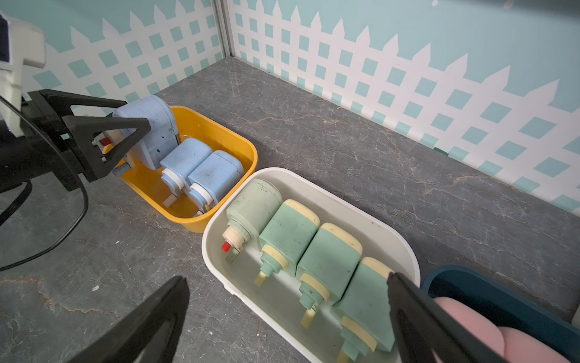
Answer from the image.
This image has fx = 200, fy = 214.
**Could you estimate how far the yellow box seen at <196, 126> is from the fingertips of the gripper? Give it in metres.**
0.388 meters

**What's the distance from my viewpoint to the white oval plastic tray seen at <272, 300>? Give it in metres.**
0.266 meters

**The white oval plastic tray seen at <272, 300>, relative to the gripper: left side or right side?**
left

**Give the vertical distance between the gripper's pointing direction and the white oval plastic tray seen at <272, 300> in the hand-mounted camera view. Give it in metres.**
0.167 meters down

